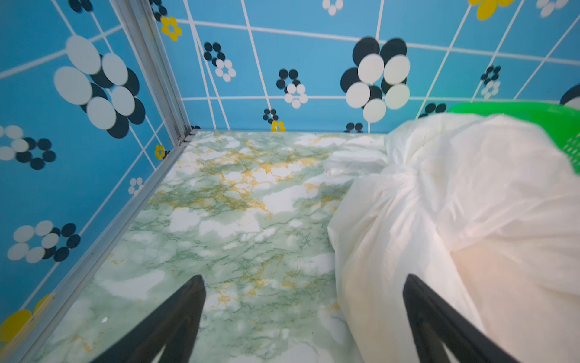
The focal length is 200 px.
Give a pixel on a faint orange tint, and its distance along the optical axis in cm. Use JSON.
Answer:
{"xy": [502, 269], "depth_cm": 13.3}

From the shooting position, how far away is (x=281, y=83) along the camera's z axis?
0.454 meters

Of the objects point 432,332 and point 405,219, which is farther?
point 405,219

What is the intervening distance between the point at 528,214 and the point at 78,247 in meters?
0.507

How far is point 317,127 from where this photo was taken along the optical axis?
514 millimetres

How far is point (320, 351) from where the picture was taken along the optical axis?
191 millimetres

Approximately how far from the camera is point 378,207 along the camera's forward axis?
7.36 inches

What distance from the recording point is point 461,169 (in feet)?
0.471

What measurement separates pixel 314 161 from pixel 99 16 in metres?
0.405

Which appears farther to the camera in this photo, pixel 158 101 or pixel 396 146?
pixel 158 101

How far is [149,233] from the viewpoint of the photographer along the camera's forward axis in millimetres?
277

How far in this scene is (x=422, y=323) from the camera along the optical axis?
0.081 m

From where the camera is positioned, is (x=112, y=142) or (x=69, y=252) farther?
(x=112, y=142)

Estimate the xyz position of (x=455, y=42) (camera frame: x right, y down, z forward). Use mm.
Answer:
(309, -238, 408)

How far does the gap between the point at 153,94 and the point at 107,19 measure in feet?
0.422

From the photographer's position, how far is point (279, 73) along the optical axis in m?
0.441

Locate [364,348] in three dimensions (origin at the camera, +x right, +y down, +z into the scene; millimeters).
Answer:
(49, 133, 160)

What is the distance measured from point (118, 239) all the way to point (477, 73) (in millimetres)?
710

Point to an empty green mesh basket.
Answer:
[517, 109]
